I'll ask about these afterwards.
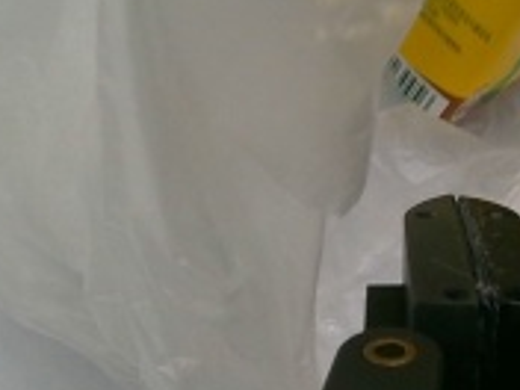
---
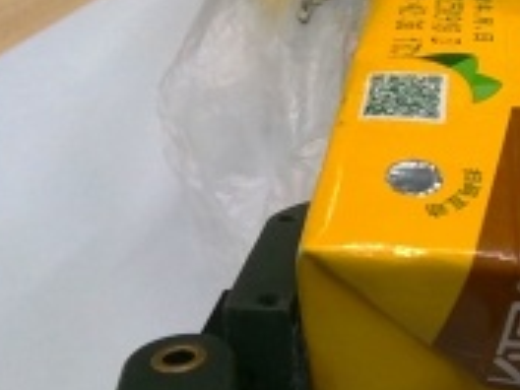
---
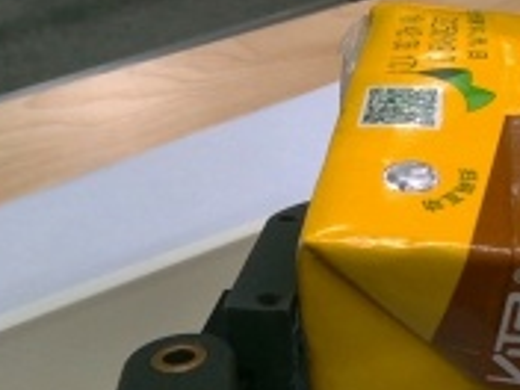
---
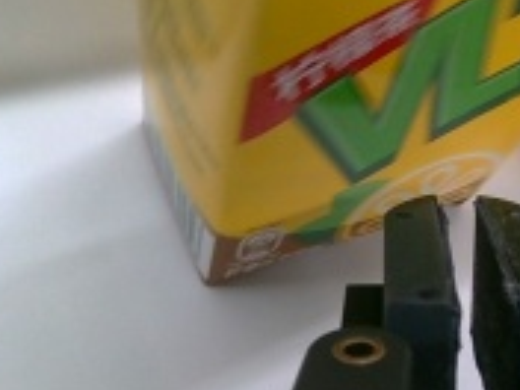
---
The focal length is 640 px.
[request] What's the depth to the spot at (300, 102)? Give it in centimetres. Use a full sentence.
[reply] Seen from the camera, the spot at (300, 102) lies at a depth of 8.3 cm.
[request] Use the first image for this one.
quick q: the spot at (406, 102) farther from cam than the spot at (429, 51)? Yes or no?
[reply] yes
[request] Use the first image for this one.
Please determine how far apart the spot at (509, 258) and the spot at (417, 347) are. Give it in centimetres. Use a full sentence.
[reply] The distance separating the spot at (509, 258) and the spot at (417, 347) is roughly 2.2 cm.
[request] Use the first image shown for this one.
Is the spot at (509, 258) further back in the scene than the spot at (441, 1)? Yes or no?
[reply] no
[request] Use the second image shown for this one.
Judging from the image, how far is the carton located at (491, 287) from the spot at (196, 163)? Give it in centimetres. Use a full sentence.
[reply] The actual distance between the carton located at (491, 287) and the spot at (196, 163) is close to 19.5 cm.
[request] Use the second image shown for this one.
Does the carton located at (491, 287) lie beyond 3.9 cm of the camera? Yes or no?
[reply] yes
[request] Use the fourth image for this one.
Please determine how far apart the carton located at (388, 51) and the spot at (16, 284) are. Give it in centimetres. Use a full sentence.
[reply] Going straight from the carton located at (388, 51) to the spot at (16, 284) covers 8.6 cm.
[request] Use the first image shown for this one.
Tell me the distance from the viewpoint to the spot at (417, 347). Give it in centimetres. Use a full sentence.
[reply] Seen from the camera, the spot at (417, 347) lies at a depth of 7.3 cm.
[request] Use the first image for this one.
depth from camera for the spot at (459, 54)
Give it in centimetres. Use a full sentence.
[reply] The spot at (459, 54) appears at a camera distance of 13.8 cm.
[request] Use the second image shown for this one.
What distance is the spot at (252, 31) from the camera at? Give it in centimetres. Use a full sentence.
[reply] Seen from the camera, the spot at (252, 31) lies at a depth of 25.6 cm.
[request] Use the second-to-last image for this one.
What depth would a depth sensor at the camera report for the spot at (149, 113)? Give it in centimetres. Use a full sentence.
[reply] Relative to the camera, the spot at (149, 113) sits at a depth of 36.7 cm.
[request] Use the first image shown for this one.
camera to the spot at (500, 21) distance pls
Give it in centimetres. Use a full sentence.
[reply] The range from the camera to the spot at (500, 21) is 12.7 cm.
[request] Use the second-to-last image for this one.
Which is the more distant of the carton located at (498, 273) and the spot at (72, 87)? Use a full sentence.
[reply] Of the carton located at (498, 273) and the spot at (72, 87), the more distant from the viewpoint is the spot at (72, 87).
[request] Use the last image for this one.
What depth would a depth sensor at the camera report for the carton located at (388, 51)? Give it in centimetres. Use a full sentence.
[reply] The depth of the carton located at (388, 51) is 8.0 cm.
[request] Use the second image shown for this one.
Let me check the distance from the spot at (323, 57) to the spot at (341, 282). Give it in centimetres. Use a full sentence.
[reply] The real-world distance between the spot at (323, 57) and the spot at (341, 282) is approximately 18.0 cm.
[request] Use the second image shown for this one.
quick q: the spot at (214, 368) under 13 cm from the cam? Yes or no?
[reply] yes
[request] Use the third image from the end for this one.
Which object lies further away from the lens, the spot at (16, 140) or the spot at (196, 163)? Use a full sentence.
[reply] Ranking the spot at (16, 140) and the spot at (196, 163) by depth, the farther comes out as the spot at (16, 140).
